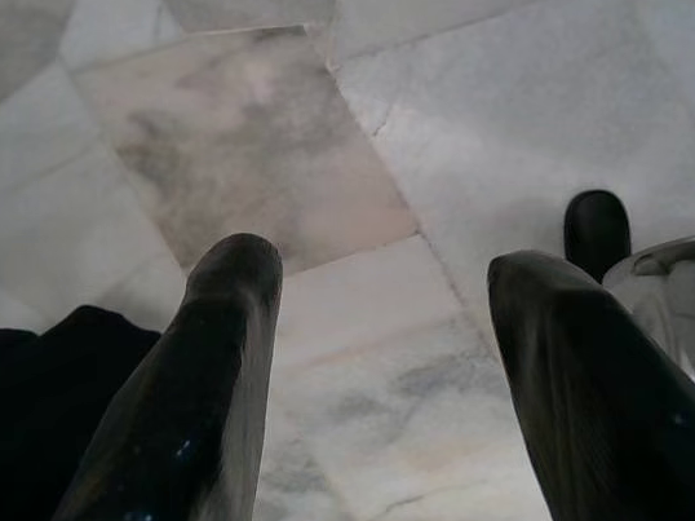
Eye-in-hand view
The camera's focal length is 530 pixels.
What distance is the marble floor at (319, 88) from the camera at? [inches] 25.6
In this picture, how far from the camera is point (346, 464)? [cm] 72.2
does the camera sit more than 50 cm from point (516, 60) yes
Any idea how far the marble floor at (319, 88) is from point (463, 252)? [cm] 27.1
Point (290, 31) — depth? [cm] 64.8
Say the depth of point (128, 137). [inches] 28.5
